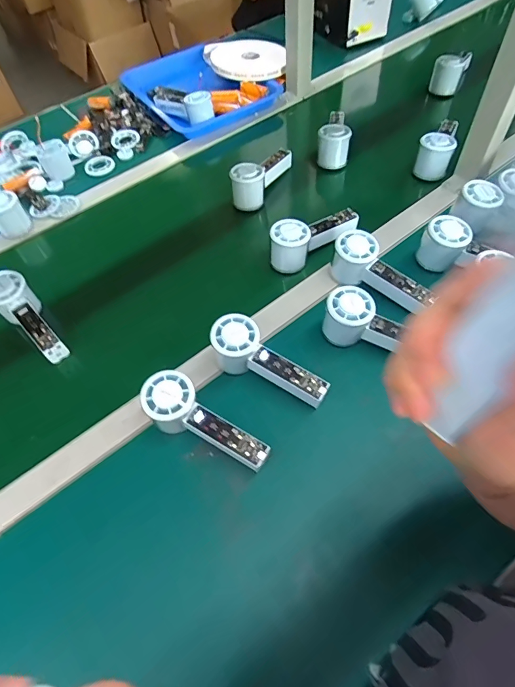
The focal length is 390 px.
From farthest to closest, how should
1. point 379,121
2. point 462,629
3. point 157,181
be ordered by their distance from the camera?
point 379,121
point 157,181
point 462,629

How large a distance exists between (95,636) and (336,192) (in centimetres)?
77.1

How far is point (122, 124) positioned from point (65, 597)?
851mm

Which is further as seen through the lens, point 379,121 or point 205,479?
point 379,121

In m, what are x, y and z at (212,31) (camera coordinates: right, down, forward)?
(-0.247, -1.717, 2.162)

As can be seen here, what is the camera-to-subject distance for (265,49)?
0.89 m

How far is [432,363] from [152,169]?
77.7 centimetres

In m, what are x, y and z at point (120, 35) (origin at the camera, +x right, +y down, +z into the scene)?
(-0.777, -1.751, 2.237)

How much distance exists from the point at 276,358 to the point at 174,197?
0.54m

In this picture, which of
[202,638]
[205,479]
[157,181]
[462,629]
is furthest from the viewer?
[157,181]

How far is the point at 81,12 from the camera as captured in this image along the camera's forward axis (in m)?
2.16

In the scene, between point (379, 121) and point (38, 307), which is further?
point (379, 121)

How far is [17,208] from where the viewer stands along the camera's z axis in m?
0.67

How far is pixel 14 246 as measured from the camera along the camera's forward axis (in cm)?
70.5

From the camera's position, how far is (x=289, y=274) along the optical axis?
613 millimetres

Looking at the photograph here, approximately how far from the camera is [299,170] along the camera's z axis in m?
1.02

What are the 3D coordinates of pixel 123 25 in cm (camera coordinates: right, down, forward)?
(-76.0, -180.5, 223.1)

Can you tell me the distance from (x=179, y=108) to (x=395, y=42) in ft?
2.11

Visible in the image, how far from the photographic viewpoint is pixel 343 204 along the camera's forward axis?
151.1 cm

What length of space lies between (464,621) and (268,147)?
93.5cm

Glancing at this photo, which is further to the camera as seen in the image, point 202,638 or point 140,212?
point 140,212

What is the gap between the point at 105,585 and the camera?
0.38m

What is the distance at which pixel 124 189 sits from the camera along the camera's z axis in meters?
0.78
